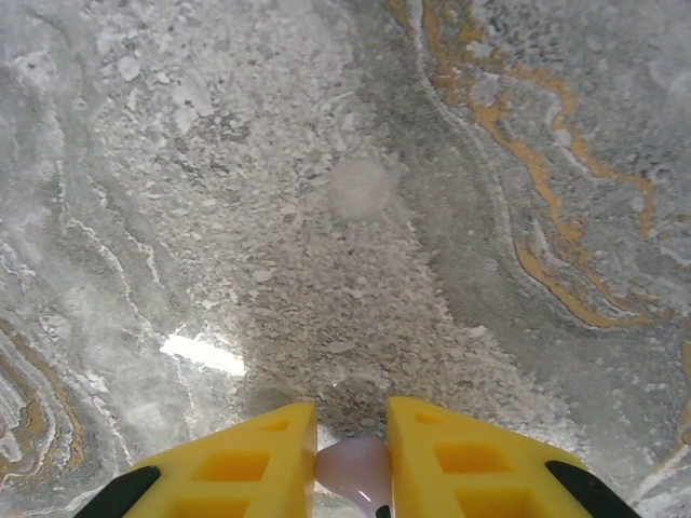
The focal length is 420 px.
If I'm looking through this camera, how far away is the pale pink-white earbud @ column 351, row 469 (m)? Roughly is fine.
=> 0.09m
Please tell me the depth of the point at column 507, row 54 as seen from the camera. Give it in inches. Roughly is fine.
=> 3in
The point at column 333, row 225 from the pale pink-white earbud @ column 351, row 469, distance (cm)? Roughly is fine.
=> 5cm
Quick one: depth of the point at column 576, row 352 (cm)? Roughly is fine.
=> 9cm
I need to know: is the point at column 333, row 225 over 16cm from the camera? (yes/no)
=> No
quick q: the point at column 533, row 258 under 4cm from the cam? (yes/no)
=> No
